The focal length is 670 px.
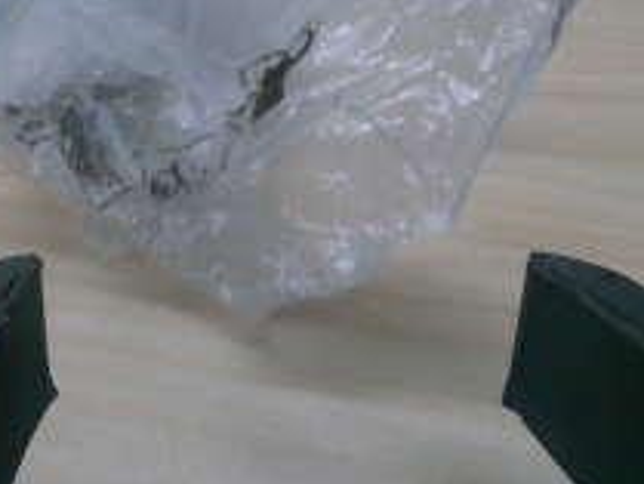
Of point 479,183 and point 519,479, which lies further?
point 479,183

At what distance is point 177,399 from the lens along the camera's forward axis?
0.137 metres

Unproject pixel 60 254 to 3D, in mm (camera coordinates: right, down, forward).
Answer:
(-65, 3, 159)

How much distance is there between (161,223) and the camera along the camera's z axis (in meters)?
0.133

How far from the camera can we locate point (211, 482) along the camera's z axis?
127 millimetres

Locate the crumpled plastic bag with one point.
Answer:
(244,72)

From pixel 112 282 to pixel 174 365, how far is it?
0.091ft

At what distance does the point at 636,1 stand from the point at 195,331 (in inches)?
6.94

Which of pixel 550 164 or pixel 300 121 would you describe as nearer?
pixel 300 121

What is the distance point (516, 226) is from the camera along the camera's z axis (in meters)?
0.169

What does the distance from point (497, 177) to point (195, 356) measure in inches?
3.53

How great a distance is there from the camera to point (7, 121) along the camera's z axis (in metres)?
0.135

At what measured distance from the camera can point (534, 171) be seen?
0.591 feet

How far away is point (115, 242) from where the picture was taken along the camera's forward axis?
14.5 centimetres

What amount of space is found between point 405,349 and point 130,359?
2.33 inches

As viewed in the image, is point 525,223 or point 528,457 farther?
point 525,223

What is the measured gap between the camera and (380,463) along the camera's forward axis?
131 mm

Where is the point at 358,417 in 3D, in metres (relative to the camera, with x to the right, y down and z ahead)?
(0.007, 0.035, 0.137)
